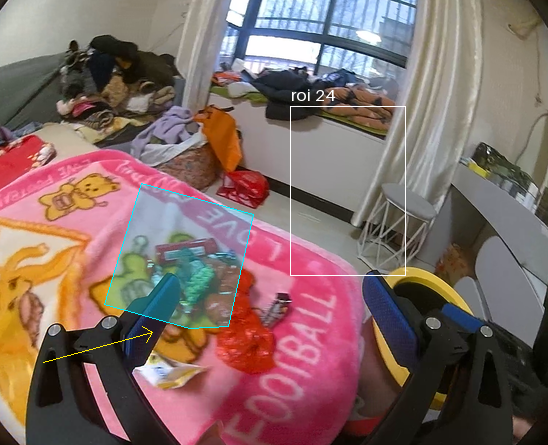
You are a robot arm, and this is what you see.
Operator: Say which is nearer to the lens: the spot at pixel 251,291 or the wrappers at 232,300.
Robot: The wrappers at 232,300.
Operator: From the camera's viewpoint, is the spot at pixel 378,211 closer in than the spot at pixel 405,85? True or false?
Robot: False.
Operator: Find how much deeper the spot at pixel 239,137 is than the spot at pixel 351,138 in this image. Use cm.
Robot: About 33.5 centimeters.
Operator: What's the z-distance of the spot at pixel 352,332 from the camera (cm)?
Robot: About 27.3 centimeters.
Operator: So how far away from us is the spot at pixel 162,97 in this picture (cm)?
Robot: About 135.8 centimeters.
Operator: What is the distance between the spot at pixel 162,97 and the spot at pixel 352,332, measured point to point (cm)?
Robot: About 181.7 centimeters.
